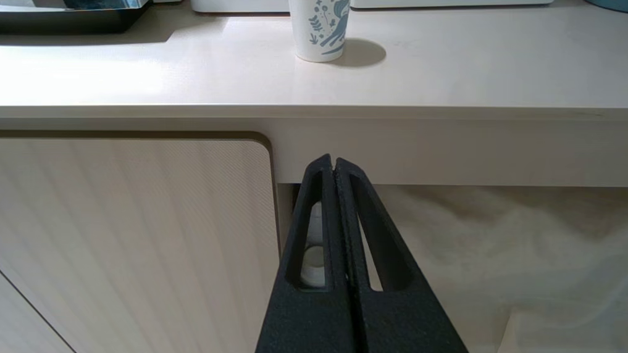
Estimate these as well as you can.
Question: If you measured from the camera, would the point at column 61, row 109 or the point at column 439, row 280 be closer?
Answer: the point at column 61, row 109

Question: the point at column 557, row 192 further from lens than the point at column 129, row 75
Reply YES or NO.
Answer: YES

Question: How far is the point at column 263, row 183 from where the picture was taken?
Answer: about 434 mm

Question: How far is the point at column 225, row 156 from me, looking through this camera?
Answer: about 411 mm

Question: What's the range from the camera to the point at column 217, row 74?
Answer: about 421 mm

